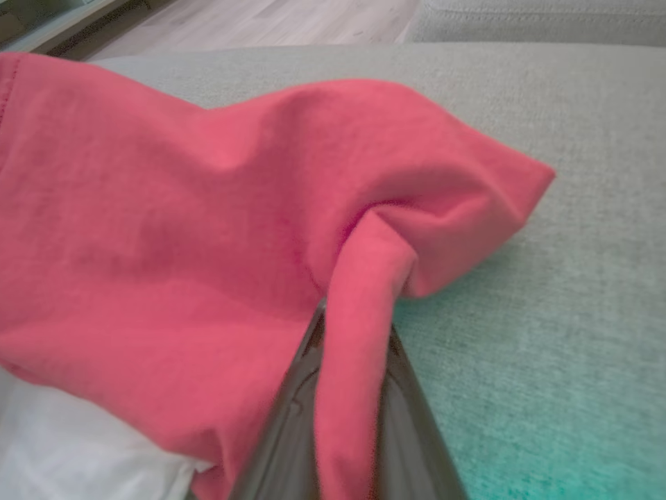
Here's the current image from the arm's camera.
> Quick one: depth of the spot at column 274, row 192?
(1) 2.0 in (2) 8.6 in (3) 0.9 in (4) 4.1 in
4
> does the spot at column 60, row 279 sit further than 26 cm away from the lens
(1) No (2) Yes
1
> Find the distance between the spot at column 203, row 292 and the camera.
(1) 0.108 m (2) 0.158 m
1
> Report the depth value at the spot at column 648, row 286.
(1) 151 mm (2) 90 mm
2
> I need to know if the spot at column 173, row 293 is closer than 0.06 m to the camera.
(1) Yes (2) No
2
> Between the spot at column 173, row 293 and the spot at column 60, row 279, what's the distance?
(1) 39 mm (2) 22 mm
1
